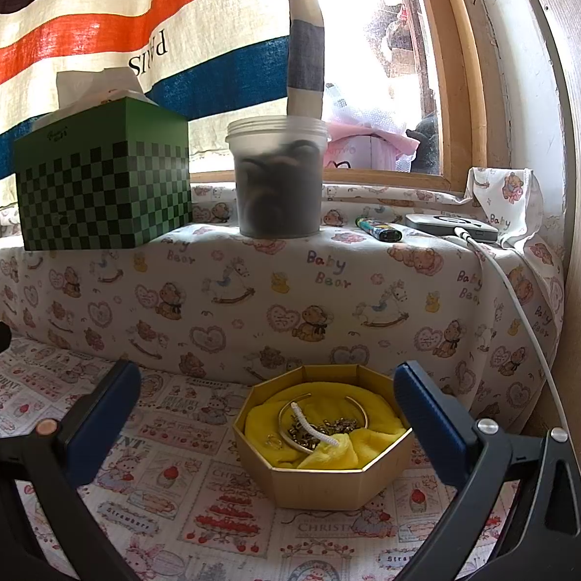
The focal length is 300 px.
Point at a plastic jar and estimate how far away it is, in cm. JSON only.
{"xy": [276, 152], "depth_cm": 23.2}
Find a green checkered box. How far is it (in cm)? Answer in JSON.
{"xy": [103, 176], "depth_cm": 21.9}
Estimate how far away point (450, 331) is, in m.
0.232
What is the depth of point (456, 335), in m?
0.234
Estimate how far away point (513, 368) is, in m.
0.229
